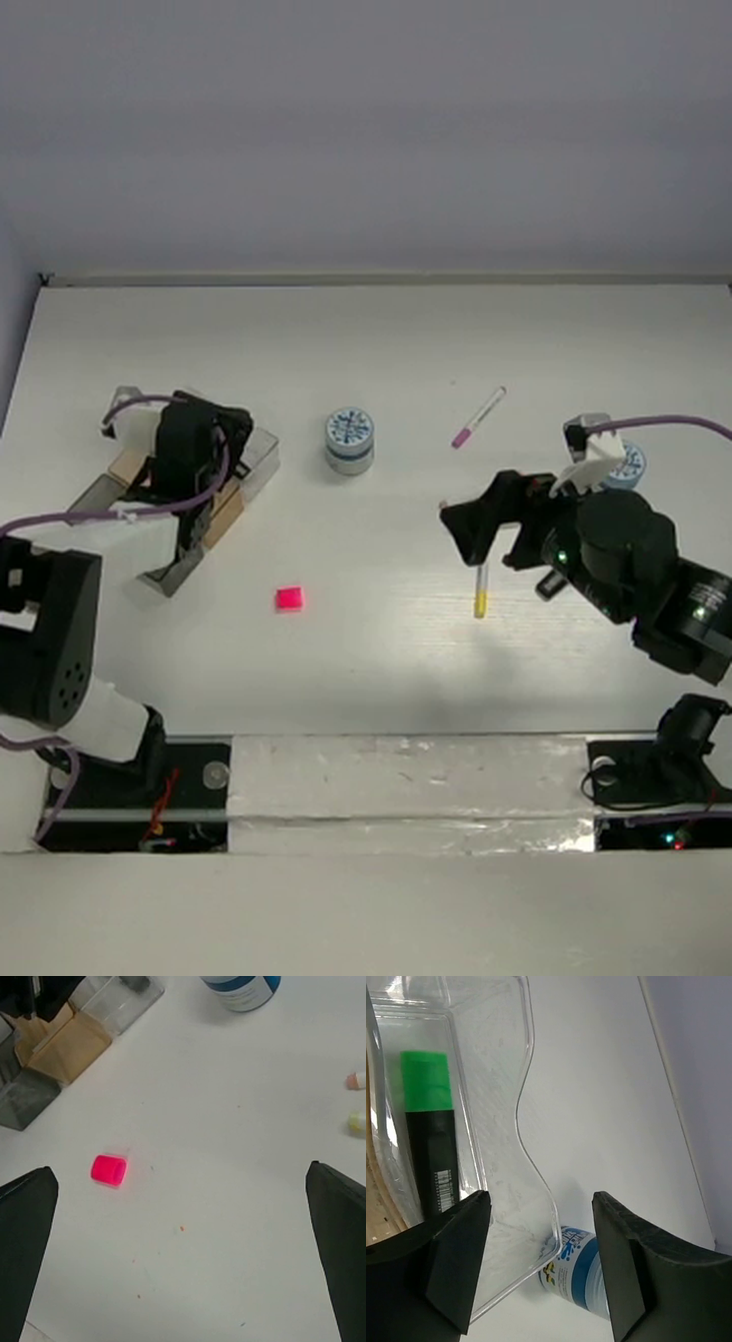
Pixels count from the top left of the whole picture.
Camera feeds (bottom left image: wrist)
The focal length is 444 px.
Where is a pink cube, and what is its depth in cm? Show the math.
Pixel: (110, 1169)
Edges: (93, 1164), (125, 1174)
Size in pixels = sqrt((125 - 93)^2 + (1174 - 1164)^2) = 34 px
Real size: about 3.3 cm
Depth = focal length * real size / size in pixels = 444 * 3.3 / 34 = 43.1 cm
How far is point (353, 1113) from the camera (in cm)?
32.0
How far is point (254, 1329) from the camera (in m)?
0.325
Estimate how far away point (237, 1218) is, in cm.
35.8
